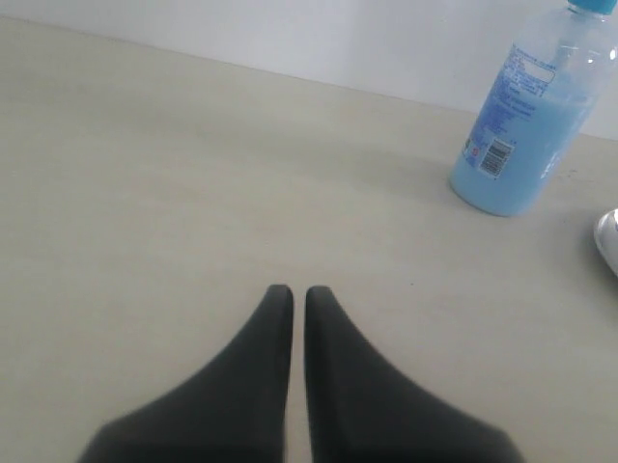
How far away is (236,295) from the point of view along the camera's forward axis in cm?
33.6

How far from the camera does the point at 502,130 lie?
44.7cm

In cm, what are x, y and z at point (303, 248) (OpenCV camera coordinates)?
(-0.3, 3.2, 39.1)

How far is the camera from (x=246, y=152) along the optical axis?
0.490 meters

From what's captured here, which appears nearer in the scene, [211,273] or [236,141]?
[211,273]

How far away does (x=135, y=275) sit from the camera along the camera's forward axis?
0.333m

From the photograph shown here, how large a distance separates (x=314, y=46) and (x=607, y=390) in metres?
0.507

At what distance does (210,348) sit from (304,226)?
148mm

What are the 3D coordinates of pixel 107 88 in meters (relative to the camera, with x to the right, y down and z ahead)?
(-0.225, -0.138, 0.541)

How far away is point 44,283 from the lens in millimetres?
314

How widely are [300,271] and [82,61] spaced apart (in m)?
0.412

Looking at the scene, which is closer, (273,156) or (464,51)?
(273,156)

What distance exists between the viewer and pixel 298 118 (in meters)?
0.577

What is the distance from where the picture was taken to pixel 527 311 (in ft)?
1.260

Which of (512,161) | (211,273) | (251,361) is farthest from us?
(512,161)

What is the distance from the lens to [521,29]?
613mm

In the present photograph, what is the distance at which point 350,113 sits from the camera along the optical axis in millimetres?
616

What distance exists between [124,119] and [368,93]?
341 millimetres

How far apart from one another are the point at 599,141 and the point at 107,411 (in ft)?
2.389

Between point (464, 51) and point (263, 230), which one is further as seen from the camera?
point (464, 51)

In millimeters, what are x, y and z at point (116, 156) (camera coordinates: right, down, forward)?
(-175, -49, 440)

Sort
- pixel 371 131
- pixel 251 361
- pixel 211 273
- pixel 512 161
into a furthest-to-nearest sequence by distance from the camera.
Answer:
pixel 371 131
pixel 512 161
pixel 211 273
pixel 251 361

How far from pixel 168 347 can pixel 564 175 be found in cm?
51.8
